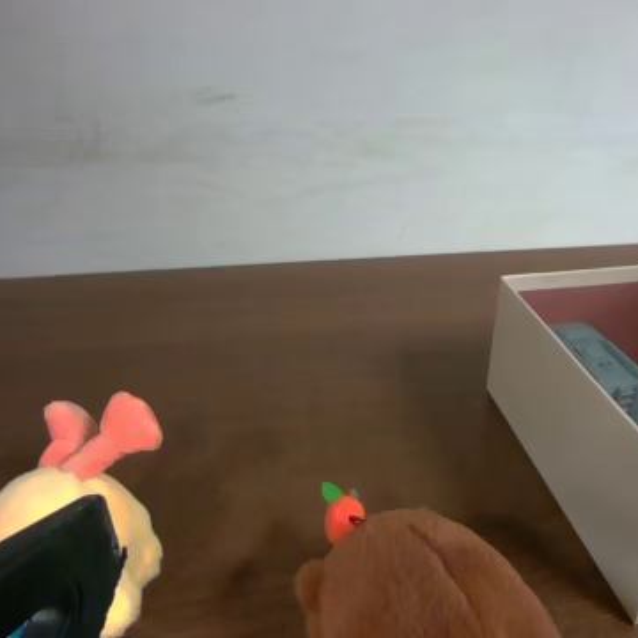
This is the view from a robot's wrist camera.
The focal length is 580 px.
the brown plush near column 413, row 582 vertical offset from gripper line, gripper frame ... 8.7 cm down
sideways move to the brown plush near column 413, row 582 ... 0.6 cm right
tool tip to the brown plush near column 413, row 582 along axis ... 6.0 cm
